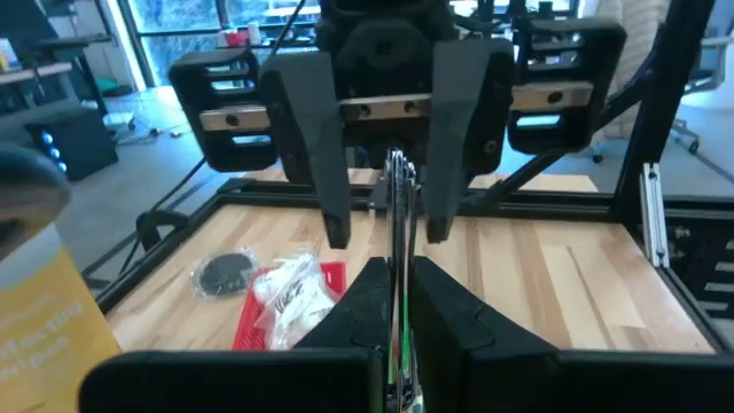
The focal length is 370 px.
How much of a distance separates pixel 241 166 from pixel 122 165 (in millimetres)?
3812

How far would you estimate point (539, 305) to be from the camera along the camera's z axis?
45.9cm

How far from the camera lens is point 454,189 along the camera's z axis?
115mm

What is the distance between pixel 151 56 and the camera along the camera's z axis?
15.569 feet

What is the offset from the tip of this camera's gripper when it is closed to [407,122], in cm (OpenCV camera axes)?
(0.7, -5.9, 5.9)

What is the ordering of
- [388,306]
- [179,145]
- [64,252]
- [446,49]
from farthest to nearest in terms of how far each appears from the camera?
[179,145]
[64,252]
[446,49]
[388,306]

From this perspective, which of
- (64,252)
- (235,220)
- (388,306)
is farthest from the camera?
(235,220)

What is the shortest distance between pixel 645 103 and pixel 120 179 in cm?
352.7

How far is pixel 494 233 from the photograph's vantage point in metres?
0.60

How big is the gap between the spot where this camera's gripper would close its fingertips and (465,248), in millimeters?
486

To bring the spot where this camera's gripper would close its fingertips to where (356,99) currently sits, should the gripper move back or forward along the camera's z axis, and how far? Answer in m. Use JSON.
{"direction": "forward", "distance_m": 0.054}

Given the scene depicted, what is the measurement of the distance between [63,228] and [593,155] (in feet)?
12.47

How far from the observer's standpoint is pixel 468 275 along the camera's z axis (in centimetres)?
51.7

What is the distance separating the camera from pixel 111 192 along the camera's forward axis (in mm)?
2843

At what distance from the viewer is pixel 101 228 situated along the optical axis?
2.37 meters

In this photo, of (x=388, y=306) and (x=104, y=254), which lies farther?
(x=104, y=254)

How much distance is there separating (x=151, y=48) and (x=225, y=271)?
5342 mm

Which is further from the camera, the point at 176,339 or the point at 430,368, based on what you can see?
the point at 176,339

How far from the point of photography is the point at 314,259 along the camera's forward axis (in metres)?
0.45

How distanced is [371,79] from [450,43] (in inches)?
1.53

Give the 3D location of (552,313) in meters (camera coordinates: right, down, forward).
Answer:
(0.221, 0.125, 0.447)

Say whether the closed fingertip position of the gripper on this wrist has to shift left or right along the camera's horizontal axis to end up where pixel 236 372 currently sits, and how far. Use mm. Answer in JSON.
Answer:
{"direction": "left", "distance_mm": 22}

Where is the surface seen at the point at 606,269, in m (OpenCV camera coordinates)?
(0.329, 0.082, 0.511)

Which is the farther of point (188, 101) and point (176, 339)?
point (176, 339)

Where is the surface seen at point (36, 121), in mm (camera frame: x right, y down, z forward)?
(-2666, -713, 2940)

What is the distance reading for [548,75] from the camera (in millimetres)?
155

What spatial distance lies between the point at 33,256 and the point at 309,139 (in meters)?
0.27
